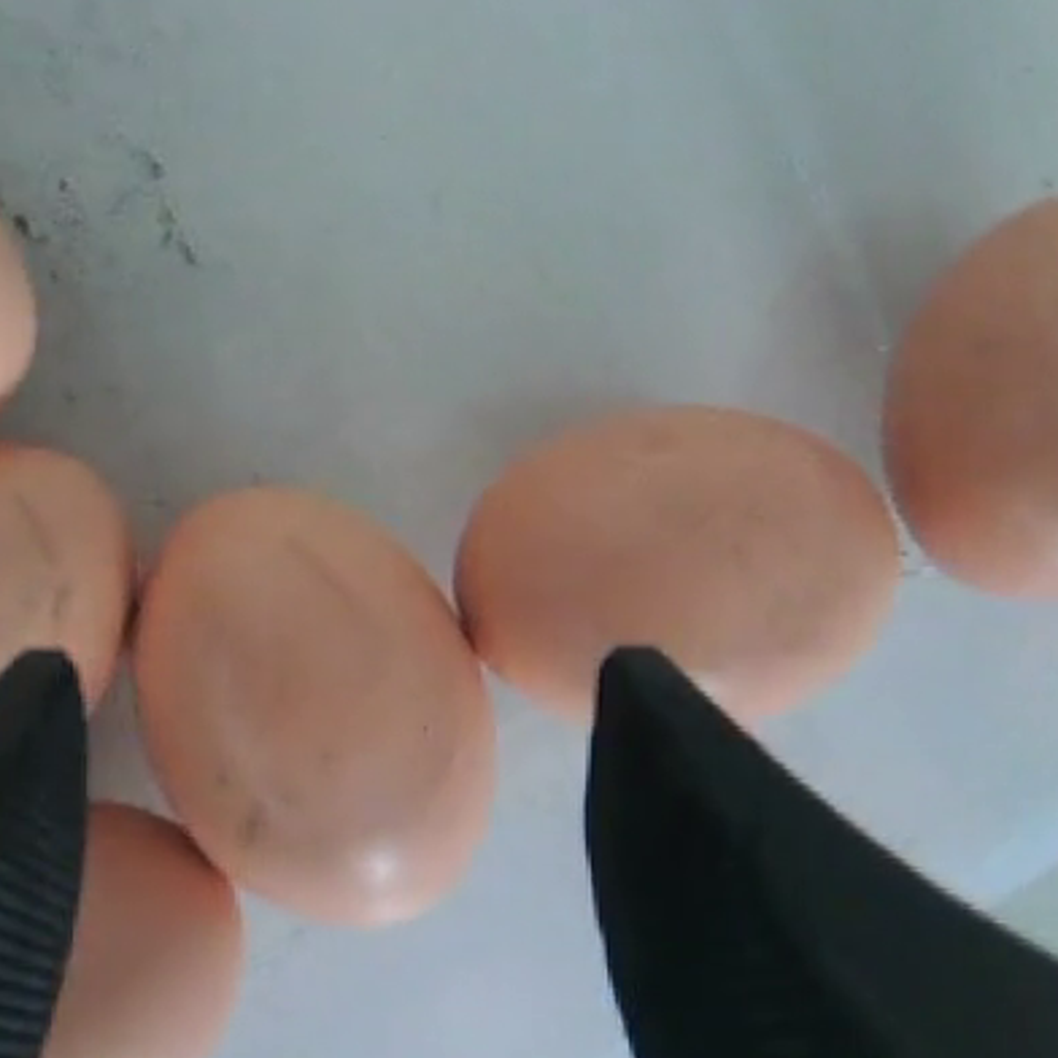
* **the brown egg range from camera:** 15.7 cm
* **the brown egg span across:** 4.4 cm
